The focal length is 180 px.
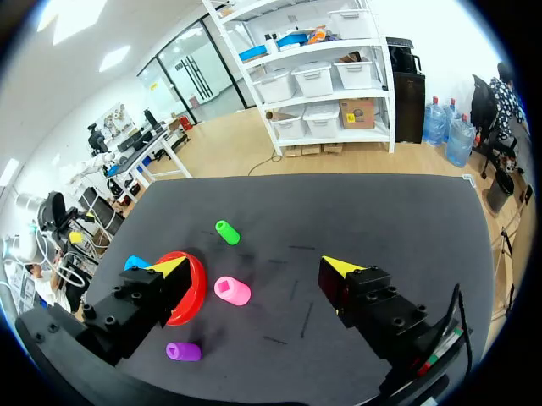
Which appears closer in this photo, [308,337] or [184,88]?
[308,337]

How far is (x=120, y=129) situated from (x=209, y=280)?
4.797m

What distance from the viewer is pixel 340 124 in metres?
1.457

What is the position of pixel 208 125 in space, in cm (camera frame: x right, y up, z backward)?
(-112.2, 155.6, -353.0)

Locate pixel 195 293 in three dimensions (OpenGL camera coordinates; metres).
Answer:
(-0.118, -0.174, -0.274)

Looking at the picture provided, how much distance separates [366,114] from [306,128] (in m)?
0.574

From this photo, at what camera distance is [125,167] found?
1634 millimetres

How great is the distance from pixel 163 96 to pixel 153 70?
0.776 metres

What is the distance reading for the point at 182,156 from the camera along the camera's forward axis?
2.905 meters

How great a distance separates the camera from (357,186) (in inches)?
12.75

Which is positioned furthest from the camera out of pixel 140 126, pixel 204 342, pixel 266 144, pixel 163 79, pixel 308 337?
pixel 140 126

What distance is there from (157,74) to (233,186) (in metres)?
4.506

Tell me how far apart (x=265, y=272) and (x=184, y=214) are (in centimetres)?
31.4

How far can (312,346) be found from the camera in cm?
17.4

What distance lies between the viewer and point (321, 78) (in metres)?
0.996

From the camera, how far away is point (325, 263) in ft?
0.344

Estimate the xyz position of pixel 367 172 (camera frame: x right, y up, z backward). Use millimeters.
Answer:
(833, 200, -1210)

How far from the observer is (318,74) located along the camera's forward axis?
0.981 meters

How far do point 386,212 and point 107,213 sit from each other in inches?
104.55

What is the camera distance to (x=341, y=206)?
311 millimetres

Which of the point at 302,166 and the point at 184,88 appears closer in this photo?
the point at 302,166

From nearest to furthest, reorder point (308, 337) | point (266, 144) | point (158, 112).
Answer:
point (308, 337)
point (266, 144)
point (158, 112)

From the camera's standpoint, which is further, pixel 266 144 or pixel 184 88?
pixel 184 88
